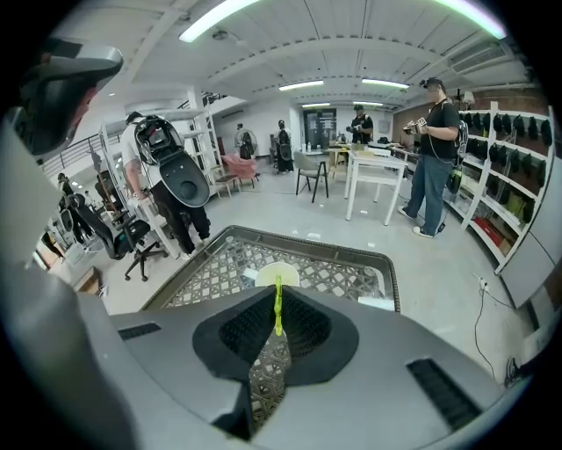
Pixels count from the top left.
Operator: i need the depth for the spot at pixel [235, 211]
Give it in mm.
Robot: 1954
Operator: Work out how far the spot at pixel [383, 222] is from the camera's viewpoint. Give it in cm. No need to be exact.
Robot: 137
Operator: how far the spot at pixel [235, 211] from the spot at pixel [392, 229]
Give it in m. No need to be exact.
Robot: 2.12
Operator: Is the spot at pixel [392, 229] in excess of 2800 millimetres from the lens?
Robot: Nope
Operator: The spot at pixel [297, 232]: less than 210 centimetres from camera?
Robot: Yep
